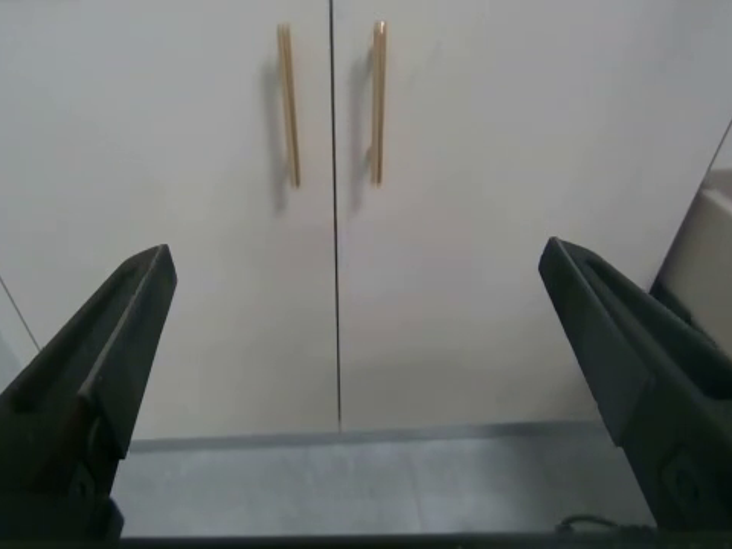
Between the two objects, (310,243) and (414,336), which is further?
(414,336)

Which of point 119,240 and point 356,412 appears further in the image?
point 356,412

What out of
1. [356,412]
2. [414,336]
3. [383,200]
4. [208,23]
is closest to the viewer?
[208,23]

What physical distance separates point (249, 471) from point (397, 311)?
16.55 inches

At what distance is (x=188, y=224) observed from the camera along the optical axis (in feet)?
1.75

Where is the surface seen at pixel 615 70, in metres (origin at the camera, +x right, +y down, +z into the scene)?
(0.232, -0.191, 0.486)

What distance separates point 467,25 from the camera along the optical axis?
443mm

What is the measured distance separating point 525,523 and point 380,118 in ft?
2.25

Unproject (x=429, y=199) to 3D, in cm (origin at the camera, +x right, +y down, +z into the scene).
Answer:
(6.7, -8.2, 55.0)

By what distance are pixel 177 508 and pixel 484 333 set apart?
1.857 ft

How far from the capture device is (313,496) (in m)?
0.81

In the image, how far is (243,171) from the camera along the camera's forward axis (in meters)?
0.50

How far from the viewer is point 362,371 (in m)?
0.71

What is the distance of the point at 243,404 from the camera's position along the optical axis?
734 millimetres

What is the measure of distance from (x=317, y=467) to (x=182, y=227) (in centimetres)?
51.0

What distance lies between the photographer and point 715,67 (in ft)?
1.63

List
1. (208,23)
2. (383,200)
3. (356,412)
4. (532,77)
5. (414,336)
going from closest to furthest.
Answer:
(208,23), (532,77), (383,200), (414,336), (356,412)

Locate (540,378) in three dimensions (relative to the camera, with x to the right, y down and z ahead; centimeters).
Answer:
(25.9, 15.7, 76.4)

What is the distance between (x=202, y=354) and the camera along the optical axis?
0.66m

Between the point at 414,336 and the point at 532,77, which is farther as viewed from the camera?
the point at 414,336

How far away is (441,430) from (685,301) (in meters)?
0.43

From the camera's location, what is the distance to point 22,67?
1.360ft

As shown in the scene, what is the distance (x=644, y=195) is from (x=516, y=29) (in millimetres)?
254
